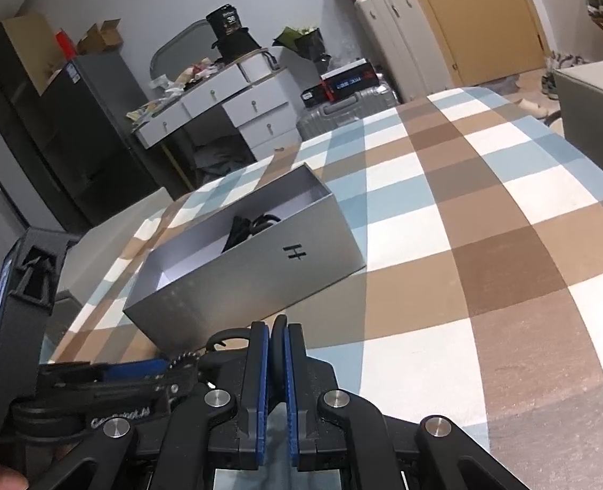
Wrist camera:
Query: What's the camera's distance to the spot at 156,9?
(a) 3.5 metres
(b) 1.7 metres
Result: b
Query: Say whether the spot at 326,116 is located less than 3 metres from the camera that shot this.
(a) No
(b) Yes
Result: b
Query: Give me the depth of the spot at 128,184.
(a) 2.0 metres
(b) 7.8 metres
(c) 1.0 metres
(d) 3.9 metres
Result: a
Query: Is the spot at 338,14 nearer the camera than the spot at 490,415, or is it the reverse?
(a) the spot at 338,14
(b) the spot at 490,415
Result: b
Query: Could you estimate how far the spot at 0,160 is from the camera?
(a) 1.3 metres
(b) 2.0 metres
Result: b
